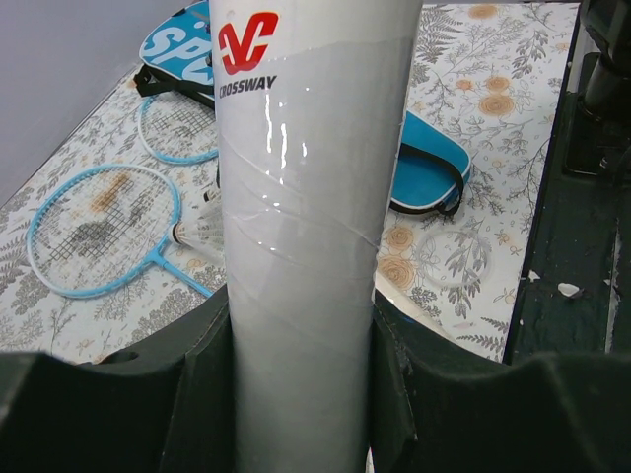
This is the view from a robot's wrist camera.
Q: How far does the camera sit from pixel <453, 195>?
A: about 38.6cm
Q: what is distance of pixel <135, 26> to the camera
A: about 75.5cm
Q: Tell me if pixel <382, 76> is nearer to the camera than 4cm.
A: no
